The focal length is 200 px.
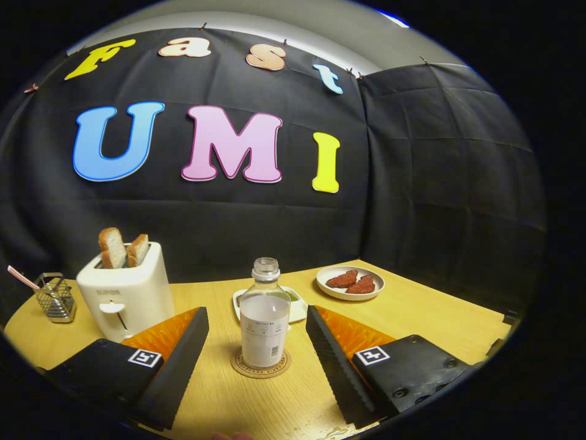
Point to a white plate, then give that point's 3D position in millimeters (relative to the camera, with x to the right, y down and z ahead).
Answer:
(351, 283), at (168, 197, 516)

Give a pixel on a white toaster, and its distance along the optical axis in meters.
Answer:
(127, 296), 0.153 meters

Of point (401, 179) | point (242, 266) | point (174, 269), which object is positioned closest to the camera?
point (174, 269)

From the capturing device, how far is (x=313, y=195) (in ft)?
2.59

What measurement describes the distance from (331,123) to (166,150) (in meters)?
0.73

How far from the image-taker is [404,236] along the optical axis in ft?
3.05

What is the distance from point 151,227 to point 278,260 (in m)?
0.45

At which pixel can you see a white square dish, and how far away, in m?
(298,305), 0.394 m

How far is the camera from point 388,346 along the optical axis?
0.07 metres

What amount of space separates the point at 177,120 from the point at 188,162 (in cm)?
16.2

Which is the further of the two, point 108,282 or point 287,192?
point 287,192

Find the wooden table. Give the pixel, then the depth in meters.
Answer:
(414, 317), 0.340 meters

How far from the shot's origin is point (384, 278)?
0.58 metres

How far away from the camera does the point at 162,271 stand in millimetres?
280

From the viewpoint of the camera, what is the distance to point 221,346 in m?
0.23

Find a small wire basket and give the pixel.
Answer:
(55, 297)

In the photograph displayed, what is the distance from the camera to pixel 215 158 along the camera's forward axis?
54.1 cm

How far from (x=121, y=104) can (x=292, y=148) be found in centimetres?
63.5

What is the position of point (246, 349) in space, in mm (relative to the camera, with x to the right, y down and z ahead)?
(-50, 182, 191)

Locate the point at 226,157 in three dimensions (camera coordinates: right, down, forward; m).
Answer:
(-0.196, -0.220, 0.561)

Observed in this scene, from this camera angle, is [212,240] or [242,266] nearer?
[212,240]

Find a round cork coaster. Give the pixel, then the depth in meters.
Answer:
[261, 373], 0.184 meters

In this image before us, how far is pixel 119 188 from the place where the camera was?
0.38 metres
